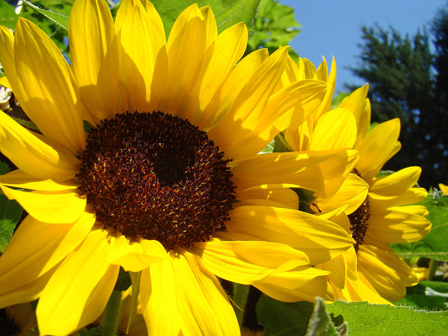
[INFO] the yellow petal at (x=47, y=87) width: 28 mm
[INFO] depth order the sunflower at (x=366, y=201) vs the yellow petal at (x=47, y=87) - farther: the sunflower
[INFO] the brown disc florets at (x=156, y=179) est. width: 86 mm
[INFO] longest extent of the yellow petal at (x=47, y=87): 70 mm
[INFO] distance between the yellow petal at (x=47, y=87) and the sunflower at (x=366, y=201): 275 mm
